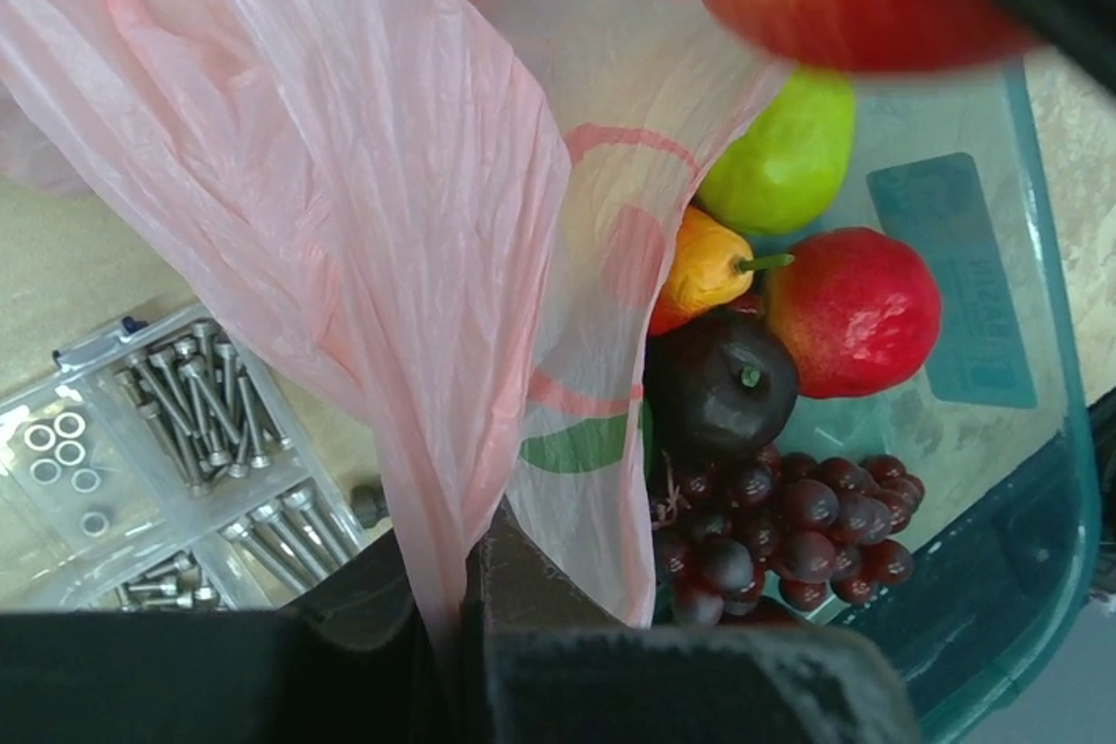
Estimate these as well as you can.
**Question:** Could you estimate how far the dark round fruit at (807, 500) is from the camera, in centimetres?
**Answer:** Roughly 27.3 centimetres

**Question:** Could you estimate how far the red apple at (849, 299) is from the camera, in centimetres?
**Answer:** Roughly 26.4 centimetres

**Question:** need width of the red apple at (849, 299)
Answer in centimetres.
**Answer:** Roughly 6.3 centimetres

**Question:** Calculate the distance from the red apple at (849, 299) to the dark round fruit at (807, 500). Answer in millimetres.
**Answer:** Roughly 82 millimetres

